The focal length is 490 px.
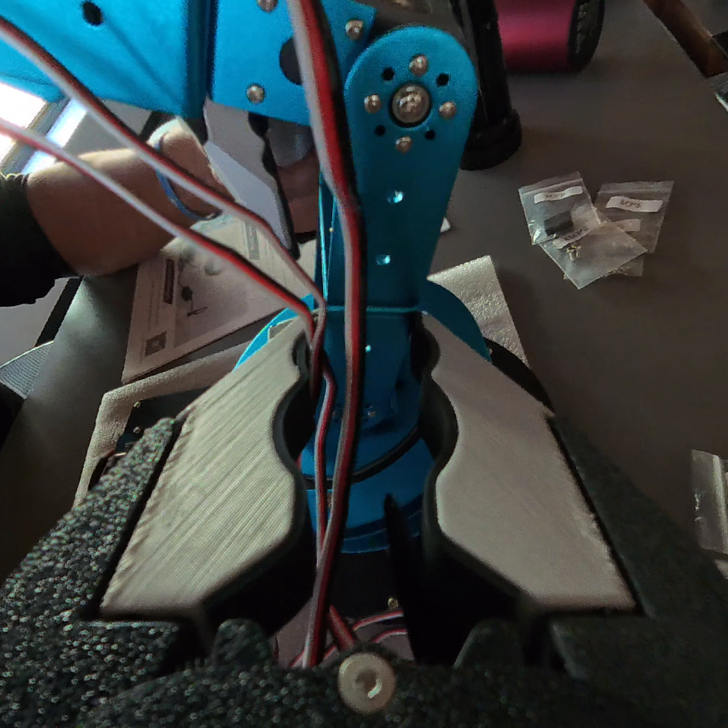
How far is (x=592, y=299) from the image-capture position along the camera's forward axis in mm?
274

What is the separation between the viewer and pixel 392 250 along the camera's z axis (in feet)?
0.368

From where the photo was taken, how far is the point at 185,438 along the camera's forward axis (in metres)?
0.090

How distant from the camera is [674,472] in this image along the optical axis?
211mm

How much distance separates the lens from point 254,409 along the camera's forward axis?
0.096 meters

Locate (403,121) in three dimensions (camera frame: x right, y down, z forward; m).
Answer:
(0.007, -0.043, 0.087)

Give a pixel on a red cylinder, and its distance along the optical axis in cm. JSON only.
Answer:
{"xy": [547, 24], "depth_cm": 36.4}

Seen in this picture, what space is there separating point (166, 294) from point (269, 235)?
342 mm

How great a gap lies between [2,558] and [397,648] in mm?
300

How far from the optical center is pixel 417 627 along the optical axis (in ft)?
0.663

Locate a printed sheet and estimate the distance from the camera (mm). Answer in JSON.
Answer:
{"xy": [199, 296], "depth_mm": 429}

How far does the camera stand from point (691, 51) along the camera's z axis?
1.266ft

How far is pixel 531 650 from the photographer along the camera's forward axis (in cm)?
6.4

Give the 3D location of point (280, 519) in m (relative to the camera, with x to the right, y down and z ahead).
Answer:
(-0.012, 0.023, 0.074)
